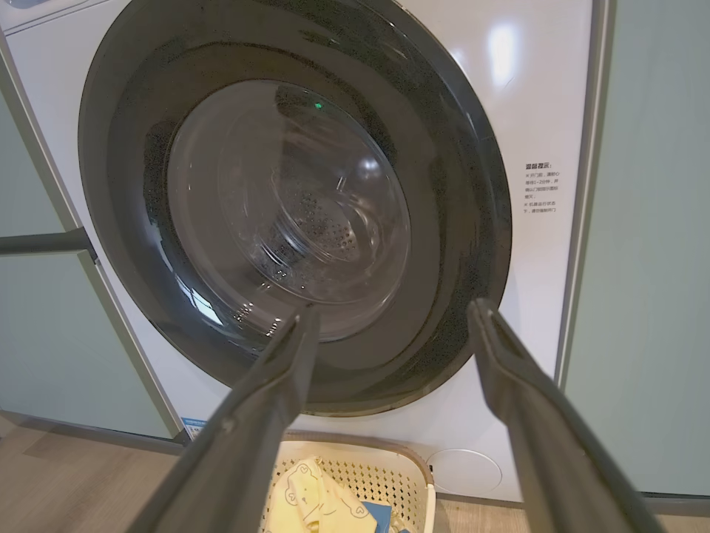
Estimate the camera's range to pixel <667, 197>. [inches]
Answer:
About 11.2 in.
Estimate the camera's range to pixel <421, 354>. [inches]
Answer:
About 15.4 in.
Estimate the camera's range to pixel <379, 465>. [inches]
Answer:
About 20.9 in.
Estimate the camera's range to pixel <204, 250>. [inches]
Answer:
About 18.8 in.
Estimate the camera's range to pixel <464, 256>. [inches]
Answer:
About 12.8 in.
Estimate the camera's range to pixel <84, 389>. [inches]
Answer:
About 27.7 in.
